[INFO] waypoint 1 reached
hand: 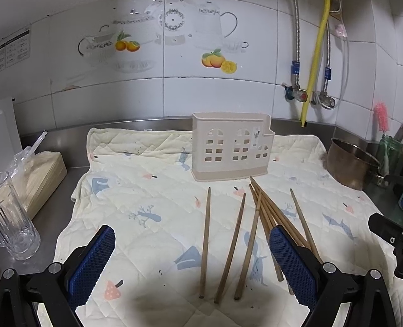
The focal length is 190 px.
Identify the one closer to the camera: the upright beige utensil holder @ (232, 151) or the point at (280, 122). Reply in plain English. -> For the upright beige utensil holder @ (232, 151) versus the point at (280, 122), closer to the camera is the upright beige utensil holder @ (232, 151).
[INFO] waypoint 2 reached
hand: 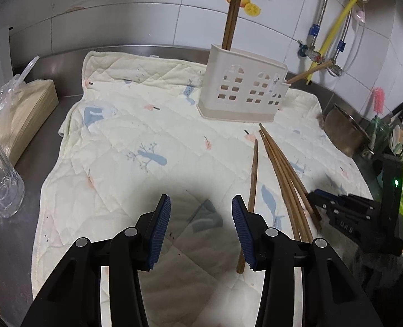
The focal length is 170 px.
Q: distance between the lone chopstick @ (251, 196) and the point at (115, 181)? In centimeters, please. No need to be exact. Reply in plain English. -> Taking depth into account, the lone chopstick @ (251, 196) and the point at (115, 181) are 18 cm apart.
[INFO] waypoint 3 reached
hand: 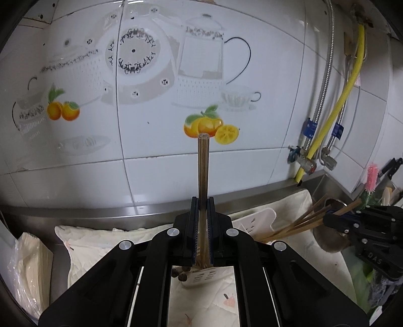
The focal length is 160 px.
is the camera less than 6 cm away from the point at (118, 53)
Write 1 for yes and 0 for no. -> 0
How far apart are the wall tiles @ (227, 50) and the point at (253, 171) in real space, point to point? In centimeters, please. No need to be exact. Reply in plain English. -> Straight-line distance, the wall tiles @ (227, 50) to the point at (253, 171): 26 cm.
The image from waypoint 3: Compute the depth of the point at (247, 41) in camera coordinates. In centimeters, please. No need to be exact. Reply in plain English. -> The depth of the point at (247, 41) is 18 cm.
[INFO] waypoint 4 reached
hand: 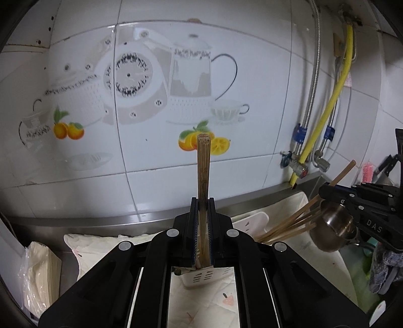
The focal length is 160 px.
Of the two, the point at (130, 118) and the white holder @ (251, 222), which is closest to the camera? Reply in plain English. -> Out of the point at (130, 118) and the white holder @ (251, 222), closest to the camera is the point at (130, 118).
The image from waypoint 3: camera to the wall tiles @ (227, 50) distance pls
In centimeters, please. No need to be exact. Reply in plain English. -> The distance from the camera to the wall tiles @ (227, 50) is 18 cm.
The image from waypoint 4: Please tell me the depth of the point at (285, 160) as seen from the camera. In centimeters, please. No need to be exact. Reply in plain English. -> The distance from the camera to the point at (285, 160) is 37 cm.
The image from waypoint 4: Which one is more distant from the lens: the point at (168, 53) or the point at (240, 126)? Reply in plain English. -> Between the point at (168, 53) and the point at (240, 126), the one lying at greater depth is the point at (240, 126).
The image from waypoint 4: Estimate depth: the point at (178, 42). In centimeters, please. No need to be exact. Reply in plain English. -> The point at (178, 42) has a depth from the camera of 18 cm.
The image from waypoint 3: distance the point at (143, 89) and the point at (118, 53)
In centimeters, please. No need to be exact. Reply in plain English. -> distance from the point at (143, 89) to the point at (118, 53) is roughly 7 cm
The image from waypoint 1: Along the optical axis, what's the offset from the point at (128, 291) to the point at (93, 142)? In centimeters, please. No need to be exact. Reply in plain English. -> Seen from the camera, the point at (93, 142) lies further off than the point at (128, 291) by about 26 cm.
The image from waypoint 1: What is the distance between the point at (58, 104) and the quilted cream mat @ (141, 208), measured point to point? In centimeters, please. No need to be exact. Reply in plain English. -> Measured in 3D, the distance from the point at (58, 104) to the quilted cream mat @ (141, 208) is 40 cm.
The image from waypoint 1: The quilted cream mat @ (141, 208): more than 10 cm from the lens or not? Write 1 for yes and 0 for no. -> 1
